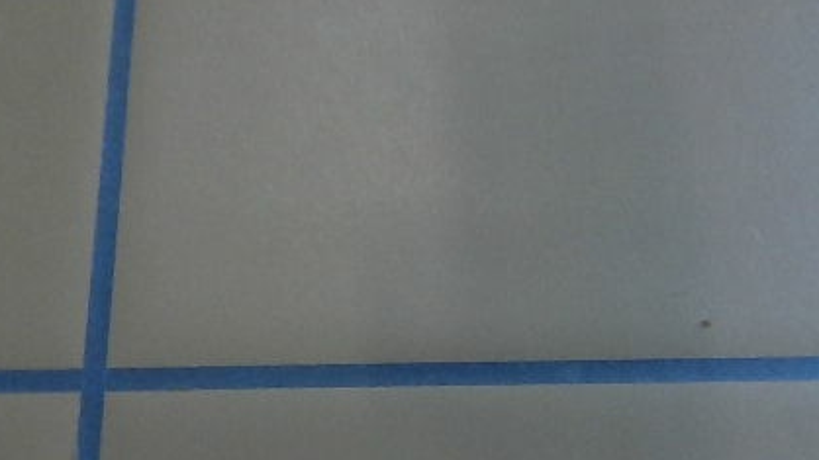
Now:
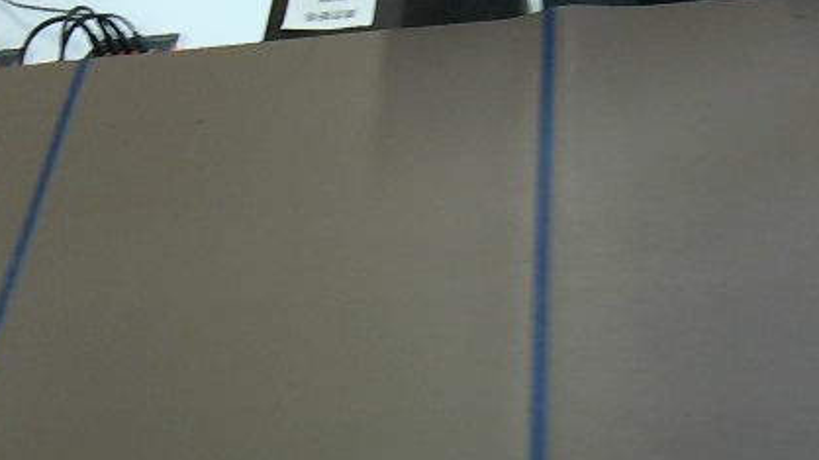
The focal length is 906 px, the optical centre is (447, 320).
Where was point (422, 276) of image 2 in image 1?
out of view
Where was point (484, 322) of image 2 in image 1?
[38, 86]
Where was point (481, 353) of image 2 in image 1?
[30, 130]
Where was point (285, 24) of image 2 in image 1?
out of view
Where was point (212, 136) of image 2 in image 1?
out of view
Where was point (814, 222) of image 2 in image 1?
out of view
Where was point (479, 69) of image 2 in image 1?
out of view
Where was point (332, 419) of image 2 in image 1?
out of view
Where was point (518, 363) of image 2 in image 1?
[82, 144]
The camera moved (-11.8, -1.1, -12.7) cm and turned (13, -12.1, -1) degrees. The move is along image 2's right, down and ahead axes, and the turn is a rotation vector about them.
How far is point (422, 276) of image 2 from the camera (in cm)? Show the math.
In image 1: out of view, so can't triangulate
Depth by eye ≈ 61.1 cm
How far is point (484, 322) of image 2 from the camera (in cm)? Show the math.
In image 1: (38, 86)
Lens distortion: small
With the camera's turn undone = (38, 86) rotated by (-13, 12.1, 1) degrees = (262, 301)
Parallax in x = 262 − 484 = -222 px
Pixels from centre = 262 − 447 = -185 px
Depth = (focal length × move right − pixels from centre × move ahead) / parallax = (906 × (-11.8) − (-185) × (-12.7)) / (-222) = (-10690.8 − 2349.5) / (-222) = -13040.3 / (-222) = 58.7 cm
